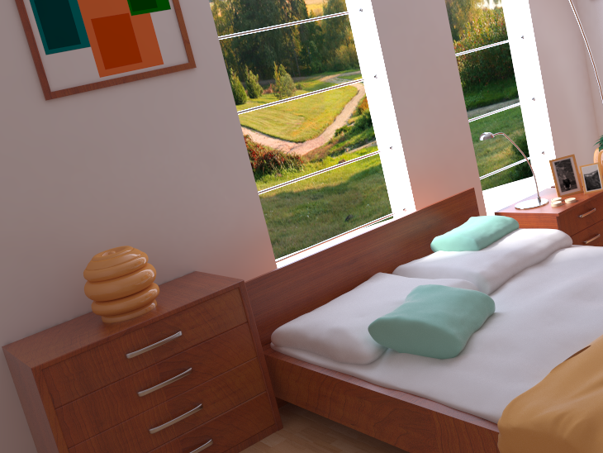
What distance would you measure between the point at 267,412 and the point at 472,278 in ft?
3.19

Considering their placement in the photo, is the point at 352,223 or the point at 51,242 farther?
the point at 352,223

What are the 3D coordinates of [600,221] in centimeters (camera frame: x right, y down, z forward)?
(145, -3, 356)

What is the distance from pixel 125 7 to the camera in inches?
114

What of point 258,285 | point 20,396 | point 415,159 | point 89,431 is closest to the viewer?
point 89,431

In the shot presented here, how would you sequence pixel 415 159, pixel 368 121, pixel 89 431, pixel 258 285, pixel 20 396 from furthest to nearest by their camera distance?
pixel 368 121 > pixel 415 159 > pixel 258 285 > pixel 20 396 > pixel 89 431

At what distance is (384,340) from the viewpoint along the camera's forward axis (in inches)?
98.7

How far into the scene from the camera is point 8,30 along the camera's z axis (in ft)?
8.70

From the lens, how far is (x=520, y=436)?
187cm

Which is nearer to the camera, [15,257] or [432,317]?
[432,317]

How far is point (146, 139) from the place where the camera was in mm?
2963

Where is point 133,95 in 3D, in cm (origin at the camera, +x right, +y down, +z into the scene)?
(-67, -52, 293)

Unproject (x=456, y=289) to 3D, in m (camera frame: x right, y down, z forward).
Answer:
(0.57, 0.23, 2.69)

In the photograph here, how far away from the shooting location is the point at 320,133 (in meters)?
5.88

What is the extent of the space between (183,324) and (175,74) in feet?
3.47

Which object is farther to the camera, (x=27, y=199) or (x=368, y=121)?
(x=368, y=121)

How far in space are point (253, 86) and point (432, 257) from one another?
278 centimetres

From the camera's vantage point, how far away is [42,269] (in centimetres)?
275

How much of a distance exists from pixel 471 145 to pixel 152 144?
1.87 meters

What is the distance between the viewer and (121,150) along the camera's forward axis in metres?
2.90

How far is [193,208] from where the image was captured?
3091 millimetres

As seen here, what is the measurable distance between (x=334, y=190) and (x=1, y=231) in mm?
3590

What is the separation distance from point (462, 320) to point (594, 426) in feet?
2.46
